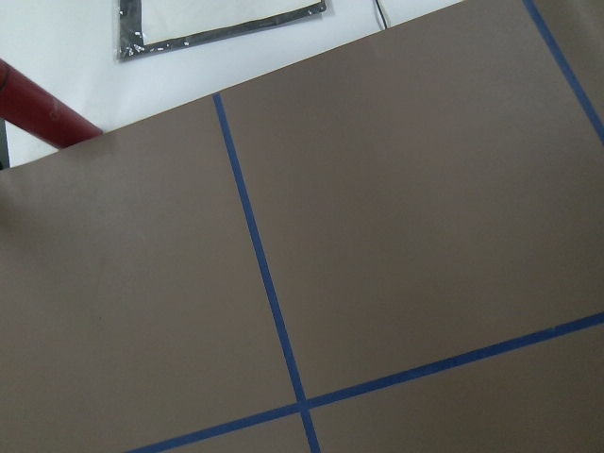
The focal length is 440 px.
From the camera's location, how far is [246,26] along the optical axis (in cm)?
68.4

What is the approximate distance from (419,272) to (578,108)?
257 millimetres

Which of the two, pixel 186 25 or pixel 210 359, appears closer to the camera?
pixel 210 359

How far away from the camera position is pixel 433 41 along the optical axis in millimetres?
532

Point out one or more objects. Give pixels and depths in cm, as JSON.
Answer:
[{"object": "red cylinder", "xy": [38, 112], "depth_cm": 53.1}, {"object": "plastic sleeve", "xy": [218, 23], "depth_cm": 69.3}]

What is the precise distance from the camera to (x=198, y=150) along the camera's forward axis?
548 mm

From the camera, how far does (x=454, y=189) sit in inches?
19.22

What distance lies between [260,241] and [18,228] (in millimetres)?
323

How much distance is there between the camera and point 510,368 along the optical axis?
0.44 metres

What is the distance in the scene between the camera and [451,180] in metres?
0.49

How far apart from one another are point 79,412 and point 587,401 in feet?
1.76

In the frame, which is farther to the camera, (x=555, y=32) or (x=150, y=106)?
(x=150, y=106)

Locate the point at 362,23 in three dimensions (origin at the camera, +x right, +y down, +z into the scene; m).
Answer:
(0.091, -0.312, 0.665)

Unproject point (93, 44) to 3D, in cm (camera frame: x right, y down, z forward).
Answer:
(-34.2, -30.3, 71.9)

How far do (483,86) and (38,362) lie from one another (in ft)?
2.02

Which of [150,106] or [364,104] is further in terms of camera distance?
[150,106]

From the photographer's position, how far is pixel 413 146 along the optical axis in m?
0.51

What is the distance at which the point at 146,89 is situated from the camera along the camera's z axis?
680mm
